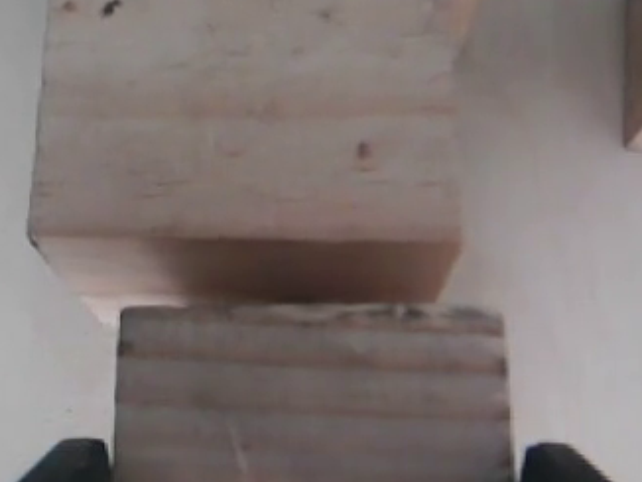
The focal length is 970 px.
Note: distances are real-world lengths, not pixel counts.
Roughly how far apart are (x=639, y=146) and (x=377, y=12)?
3.16 inches

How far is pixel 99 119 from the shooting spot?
0.138m

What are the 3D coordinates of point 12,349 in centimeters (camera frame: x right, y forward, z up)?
(-6.1, 19.1, -2.1)

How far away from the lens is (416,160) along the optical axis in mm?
137

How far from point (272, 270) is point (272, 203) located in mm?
13

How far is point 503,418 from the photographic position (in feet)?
0.366

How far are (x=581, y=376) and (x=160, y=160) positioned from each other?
0.097 m

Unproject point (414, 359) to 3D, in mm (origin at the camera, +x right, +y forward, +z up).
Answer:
(11, 113, -14)

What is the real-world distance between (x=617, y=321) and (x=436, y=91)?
75mm

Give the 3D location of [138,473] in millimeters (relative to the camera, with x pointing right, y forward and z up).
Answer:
(-20, 109, -26)

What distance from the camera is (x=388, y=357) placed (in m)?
0.113

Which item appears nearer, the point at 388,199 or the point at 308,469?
the point at 308,469

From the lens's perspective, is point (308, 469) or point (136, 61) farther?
point (136, 61)

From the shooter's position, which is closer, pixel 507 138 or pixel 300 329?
pixel 300 329

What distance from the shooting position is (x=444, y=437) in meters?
0.111

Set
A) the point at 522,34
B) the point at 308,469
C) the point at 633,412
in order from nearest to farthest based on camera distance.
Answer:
the point at 308,469 → the point at 633,412 → the point at 522,34

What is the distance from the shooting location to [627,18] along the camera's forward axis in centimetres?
21.0

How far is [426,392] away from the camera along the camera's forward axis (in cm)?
11.2

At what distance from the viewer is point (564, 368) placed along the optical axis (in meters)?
0.188

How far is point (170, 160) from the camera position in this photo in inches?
5.38

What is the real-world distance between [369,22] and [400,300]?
0.043 metres

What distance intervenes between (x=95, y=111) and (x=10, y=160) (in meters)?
0.074

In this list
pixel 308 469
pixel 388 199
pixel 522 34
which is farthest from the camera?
pixel 522 34
